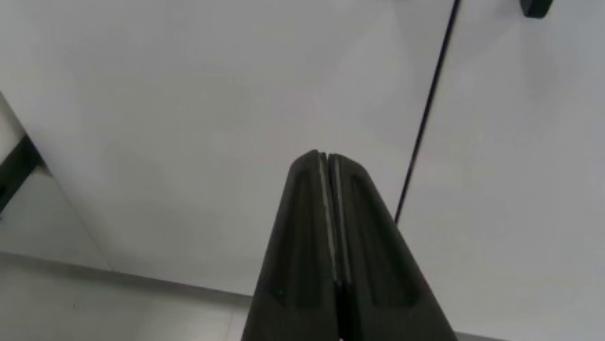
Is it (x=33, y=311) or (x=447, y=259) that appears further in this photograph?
(x=33, y=311)

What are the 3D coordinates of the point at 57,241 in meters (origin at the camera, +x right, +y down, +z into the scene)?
(-0.364, 0.107, 0.664)

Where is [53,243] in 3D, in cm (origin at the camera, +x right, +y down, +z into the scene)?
(-37.3, 11.0, 67.0)

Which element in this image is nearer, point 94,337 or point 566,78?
point 566,78

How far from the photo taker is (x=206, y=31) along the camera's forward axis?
0.357 metres

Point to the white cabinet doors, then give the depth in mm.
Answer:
[266, 83], 390 mm

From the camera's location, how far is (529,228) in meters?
0.495

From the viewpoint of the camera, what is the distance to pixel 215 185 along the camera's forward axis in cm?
50.7

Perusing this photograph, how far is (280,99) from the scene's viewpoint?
1.317ft

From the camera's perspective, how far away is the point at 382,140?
425 mm

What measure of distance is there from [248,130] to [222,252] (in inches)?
9.93

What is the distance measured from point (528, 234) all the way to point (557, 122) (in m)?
0.167

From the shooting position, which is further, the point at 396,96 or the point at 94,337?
the point at 94,337

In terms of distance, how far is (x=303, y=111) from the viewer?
1.344ft

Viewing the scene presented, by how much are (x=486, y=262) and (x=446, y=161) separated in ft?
0.633

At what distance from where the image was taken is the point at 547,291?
0.588 meters

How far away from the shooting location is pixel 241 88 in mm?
397

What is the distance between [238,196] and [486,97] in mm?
279
